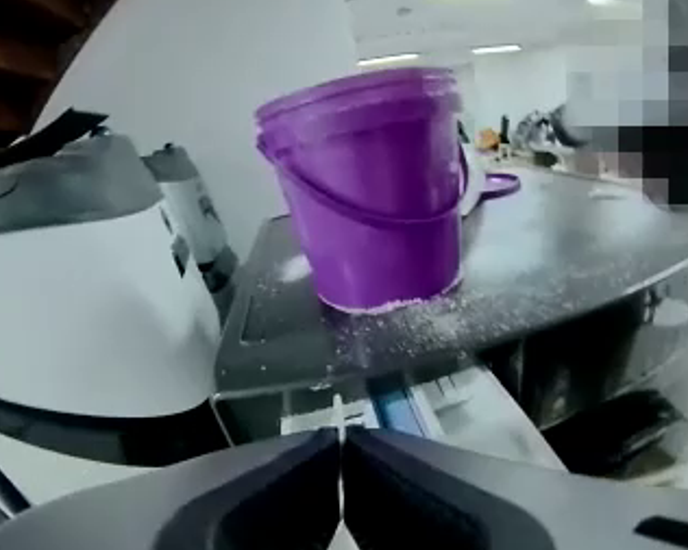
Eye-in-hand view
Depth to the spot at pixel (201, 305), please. 22.2 inches
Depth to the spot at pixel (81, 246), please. 11.9 inches
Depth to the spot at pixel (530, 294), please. 9.0 inches
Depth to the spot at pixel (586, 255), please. 10.3 inches
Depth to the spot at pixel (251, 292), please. 13.2 inches
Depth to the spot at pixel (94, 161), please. 14.2 inches
